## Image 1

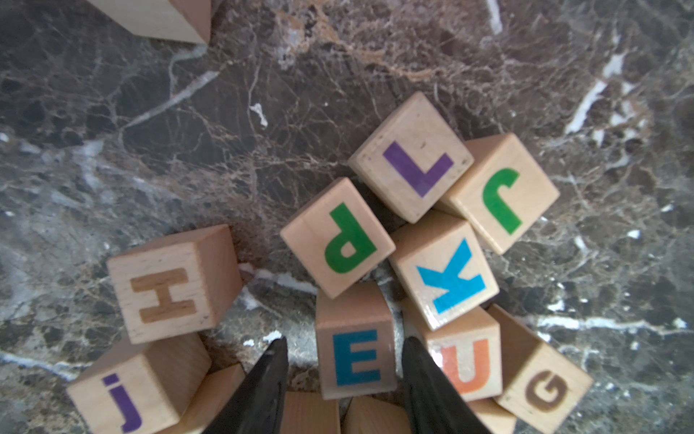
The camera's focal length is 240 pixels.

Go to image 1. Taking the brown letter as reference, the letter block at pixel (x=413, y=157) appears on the right side in the photo.
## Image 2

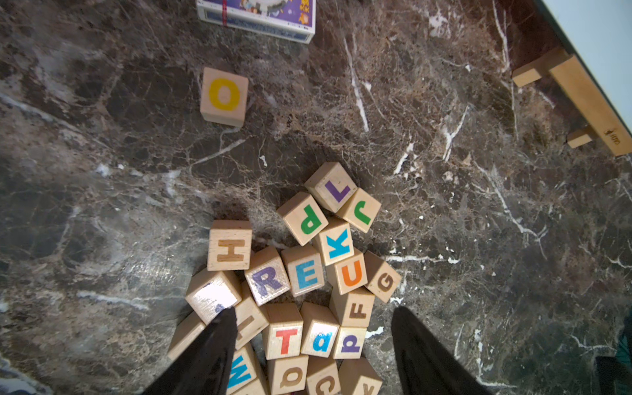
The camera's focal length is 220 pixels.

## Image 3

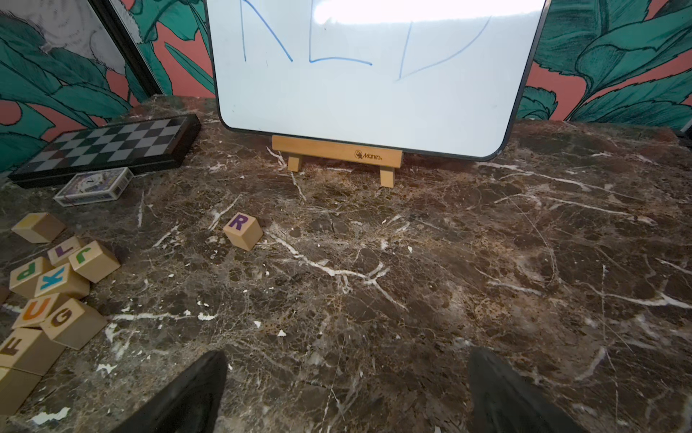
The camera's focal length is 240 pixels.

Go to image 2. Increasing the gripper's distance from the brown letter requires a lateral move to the right.
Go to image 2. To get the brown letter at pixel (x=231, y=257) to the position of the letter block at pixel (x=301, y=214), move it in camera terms 5.1 cm to the right, 2.8 cm up and 1.5 cm forward.
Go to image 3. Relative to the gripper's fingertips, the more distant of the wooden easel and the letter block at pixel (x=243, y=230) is the wooden easel.
